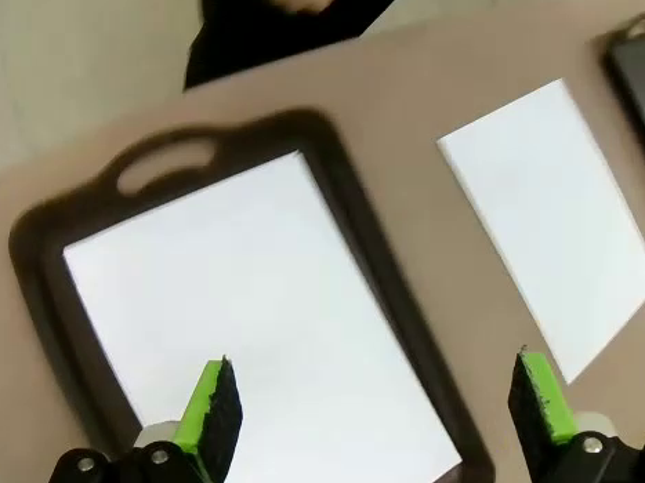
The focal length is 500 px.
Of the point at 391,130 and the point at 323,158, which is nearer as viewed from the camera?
the point at 323,158

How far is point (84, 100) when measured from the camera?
1.241 metres

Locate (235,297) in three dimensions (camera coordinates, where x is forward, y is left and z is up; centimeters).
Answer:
(39.4, 7.0, -4.5)

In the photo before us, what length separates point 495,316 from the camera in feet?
1.518

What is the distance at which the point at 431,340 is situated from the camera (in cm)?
41.0

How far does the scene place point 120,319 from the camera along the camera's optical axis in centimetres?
36.6

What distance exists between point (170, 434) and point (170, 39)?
1.447 m

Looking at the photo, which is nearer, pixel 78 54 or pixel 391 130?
pixel 391 130

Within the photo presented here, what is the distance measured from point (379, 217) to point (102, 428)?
296 millimetres

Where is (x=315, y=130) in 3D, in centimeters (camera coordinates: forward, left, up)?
(42.0, 0.7, 9.5)

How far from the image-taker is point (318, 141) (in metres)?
0.424

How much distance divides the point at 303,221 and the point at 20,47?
1298 millimetres

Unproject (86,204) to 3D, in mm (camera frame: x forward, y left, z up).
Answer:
(363, 187, 27)

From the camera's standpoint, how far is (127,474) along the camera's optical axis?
0.094 meters

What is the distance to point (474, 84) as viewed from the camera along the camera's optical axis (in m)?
0.500

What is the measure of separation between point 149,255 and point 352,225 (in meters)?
0.172

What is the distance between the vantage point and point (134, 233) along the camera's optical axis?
1.241ft

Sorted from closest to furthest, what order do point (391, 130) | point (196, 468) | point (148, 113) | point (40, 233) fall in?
1. point (196, 468)
2. point (40, 233)
3. point (148, 113)
4. point (391, 130)

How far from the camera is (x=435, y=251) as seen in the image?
45.5 centimetres

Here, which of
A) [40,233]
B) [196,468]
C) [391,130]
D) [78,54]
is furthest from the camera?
[78,54]

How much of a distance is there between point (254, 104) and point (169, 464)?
375mm

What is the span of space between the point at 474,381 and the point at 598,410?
0.183m

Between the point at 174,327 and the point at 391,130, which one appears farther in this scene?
the point at 391,130
